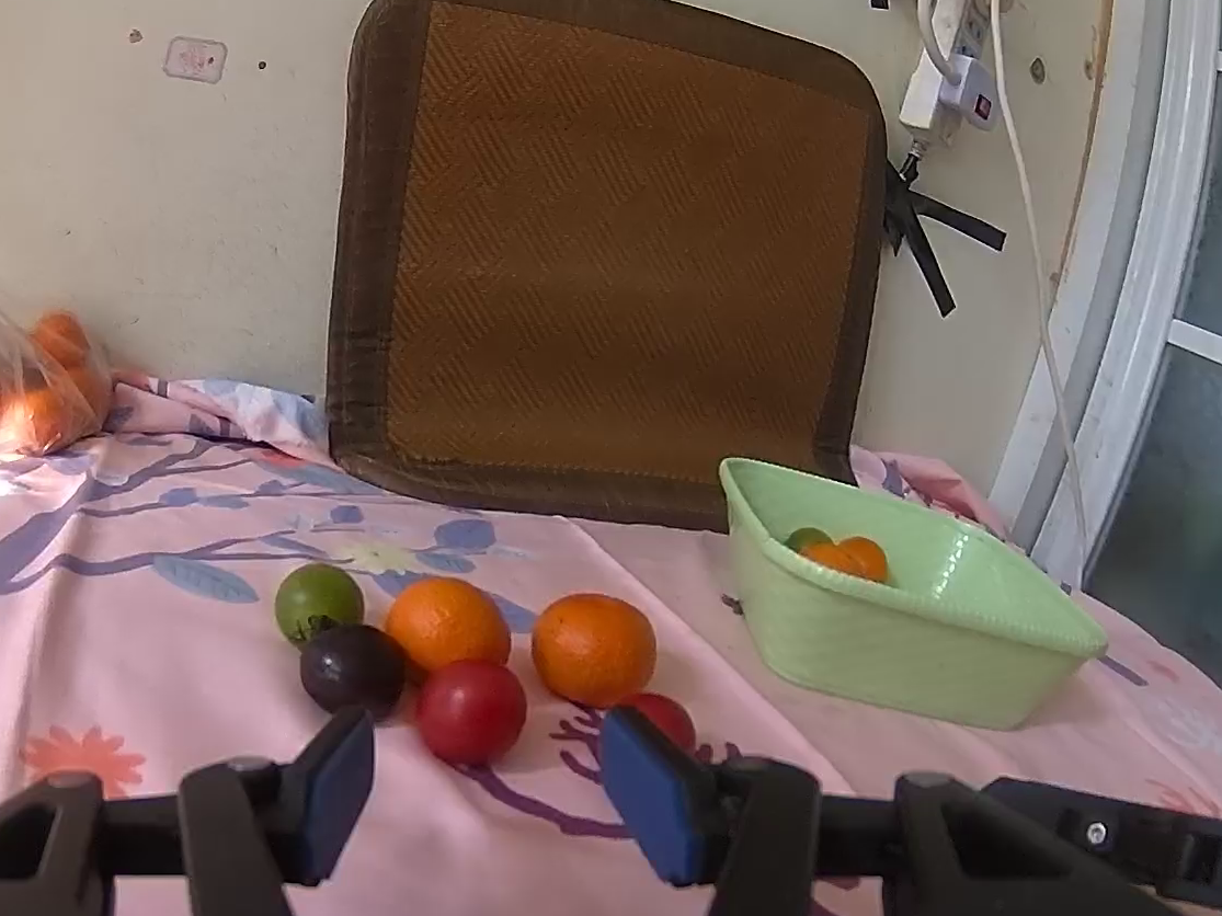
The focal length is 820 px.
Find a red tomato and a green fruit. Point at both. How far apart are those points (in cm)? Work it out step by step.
Red tomato: at (471, 709), depth ~ 20.8 cm
Green fruit: at (313, 600), depth ~ 24.0 cm
Gap in the image plane ~ 5.5 cm
Depth gap = 24.0 - 20.8 = 3.2 cm
Distance = sqrt(gap in the image plane**2 + depth gap**2) = sqrt(5.5**2 + 3.2**2) = 6.4 cm
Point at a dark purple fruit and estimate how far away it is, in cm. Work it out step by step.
Location: (350, 664)
Edges: (301, 663), (405, 674)
Size in pixels = sqrt((405 - 301)**2 + (674 - 663)**2) = 105 px
True size ~ 2.9 cm
Distance = focal length * true size / size in pixels = 820 * 2.9 / 105 = 22.6 cm
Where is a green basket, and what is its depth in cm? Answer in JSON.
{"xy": [971, 634], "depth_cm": 26.8}
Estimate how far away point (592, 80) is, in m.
0.429
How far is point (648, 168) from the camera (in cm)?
46.5
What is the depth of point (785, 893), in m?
0.070
